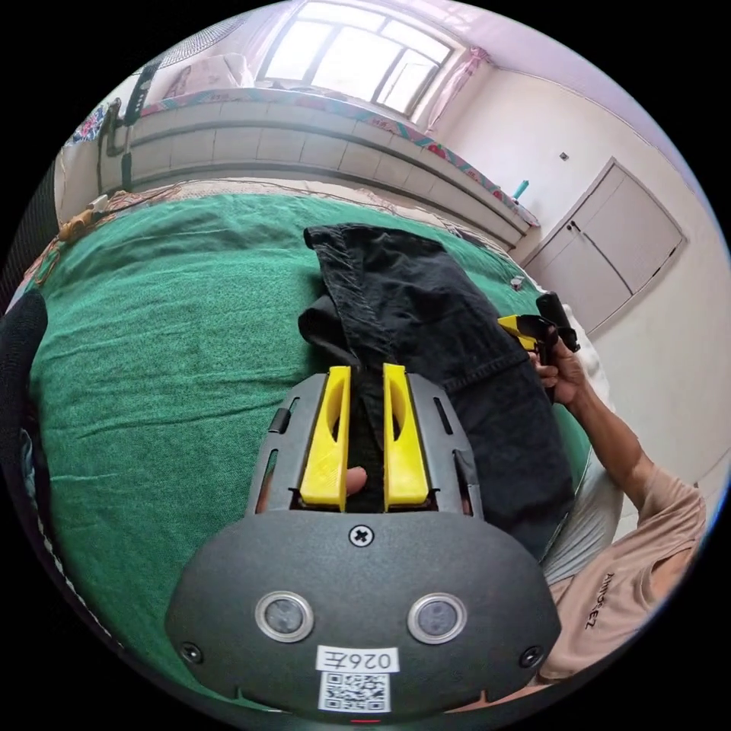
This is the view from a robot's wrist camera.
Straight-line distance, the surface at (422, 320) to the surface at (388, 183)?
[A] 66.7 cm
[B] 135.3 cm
[B] 135.3 cm
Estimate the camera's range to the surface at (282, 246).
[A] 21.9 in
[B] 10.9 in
[B] 10.9 in
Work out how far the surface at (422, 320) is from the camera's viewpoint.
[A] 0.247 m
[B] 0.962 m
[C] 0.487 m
[A] 0.247 m
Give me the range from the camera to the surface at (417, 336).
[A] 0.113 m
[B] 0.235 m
[B] 0.235 m
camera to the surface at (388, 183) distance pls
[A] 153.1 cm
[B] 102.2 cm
[B] 102.2 cm
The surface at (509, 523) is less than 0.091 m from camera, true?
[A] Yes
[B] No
[B] No
